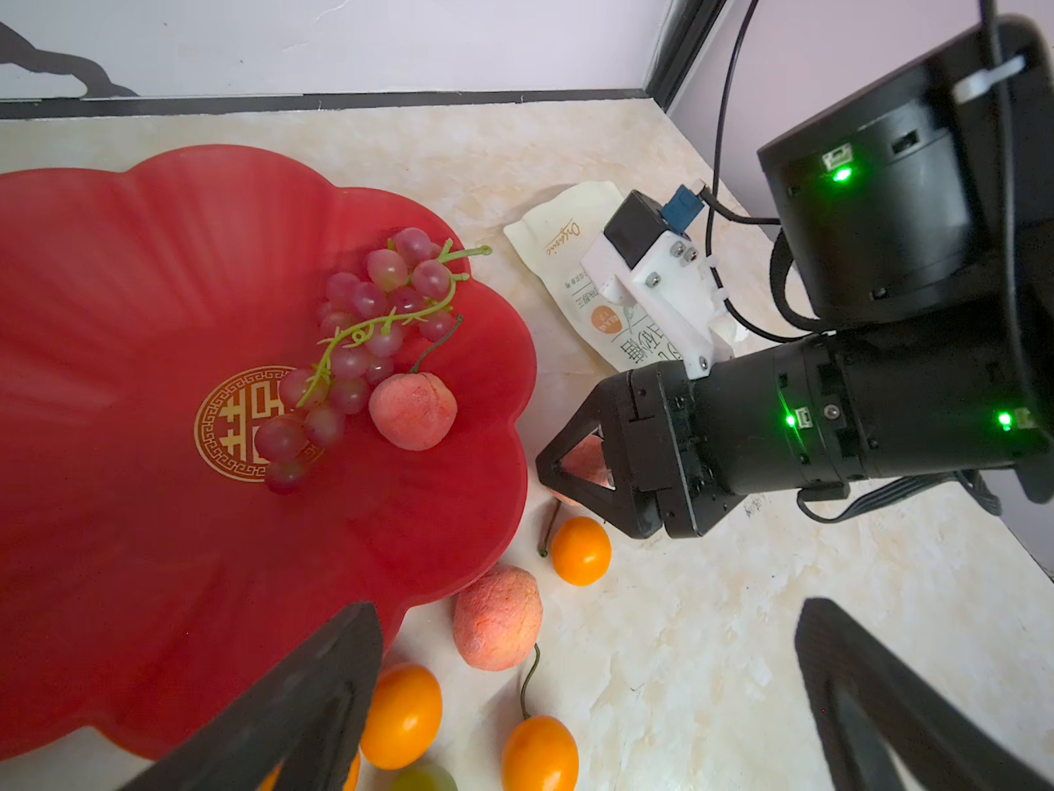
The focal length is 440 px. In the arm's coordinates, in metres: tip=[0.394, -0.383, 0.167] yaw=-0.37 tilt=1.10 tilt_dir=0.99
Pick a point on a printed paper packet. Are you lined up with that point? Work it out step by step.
Printed paper packet: pixel (562, 239)
Where the gripper would land if lowered vertically: (470, 666)
Gap right in the picture ≈ 0.034 m
Gap up in the picture ≈ 0.265 m
Picture right, in the arm's axes = (cos(yaw), sin(yaw)) = (cos(-0.37), sin(-0.37)) = (0.932, -0.362)
Picture up, in the arm's axes = (-sin(yaw), cos(yaw)) = (0.362, 0.932)
Move = gap right × picture right + gap up × picture up = 0.034 × (0.932, -0.362) + 0.265 × (0.362, 0.932) = (0.128, 0.235) m
New position = tip + move = (0.394, -0.383) + (0.128, 0.235) = (0.522, -0.148) m
Length of the move = √(0.128² + 0.235²) = 0.268 m
Lined up (within 0.02 m)? 0.268 ≥ 0.02, so no
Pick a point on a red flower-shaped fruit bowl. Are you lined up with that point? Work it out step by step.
Red flower-shaped fruit bowl: pixel (118, 343)
Where the gripper would land if lowered vertically: (470, 666)
Gap right in the picture ≈ -0.180 m
Gap up in the picture ≈ 0.121 m
Picture right, in the arm's axes = (cos(yaw), sin(yaw)) = (cos(-0.37), sin(-0.37)) = (0.932, -0.362)
Picture up, in the arm's axes = (-sin(yaw), cos(yaw)) = (0.362, 0.932)
Move = gap right × picture right + gap up × picture up = -0.180 × (0.932, -0.362) + 0.121 × (0.362, 0.932) = (-0.124, 0.178) m
New position = tip + move = (0.394, -0.383) + (-0.124, 0.178) = (0.270, -0.205) m
Length of the move = √((-0.124)² + 0.178²) = 0.217 m
Lined up (within 0.02 m)? 0.217 ≥ 0.02, so no
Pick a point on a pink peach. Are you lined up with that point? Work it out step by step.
Pink peach: pixel (412, 410)
Where the gripper would land if lowered vertically: (470, 666)
Gap right in the picture ≈ -0.044 m
Gap up in the picture ≈ 0.098 m
Picture right, in the arm's axes = (cos(yaw), sin(yaw)) = (cos(-0.37), sin(-0.37)) = (0.932, -0.362)
Picture up, in the arm's axes = (-sin(yaw), cos(yaw)) = (0.362, 0.932)
Move = gap right × picture right + gap up × picture up = -0.044 × (0.932, -0.362) + 0.098 × (0.362, 0.932) = (-0.006, 0.107) m
New position = tip + move = (0.394, -0.383) + (-0.006, 0.107) = (0.388, -0.276) m
Length of the move = √((-0.006)² + 0.107²) = 0.107 m
Lined up (within 0.02 m)? 0.107 ≥ 0.02, so no
